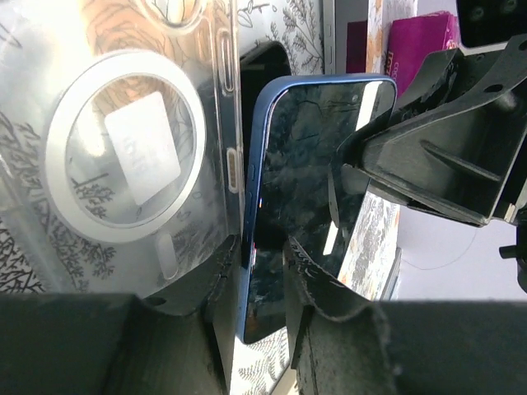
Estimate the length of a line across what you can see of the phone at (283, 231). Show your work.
Real span ≈ 12.8 cm
Endpoints: (248, 342), (334, 74)
Span in pixels = √((334 - 248)² + (342 - 74)²) = 281 px
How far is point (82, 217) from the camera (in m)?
0.09
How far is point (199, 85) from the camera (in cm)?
12.4
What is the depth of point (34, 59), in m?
0.08
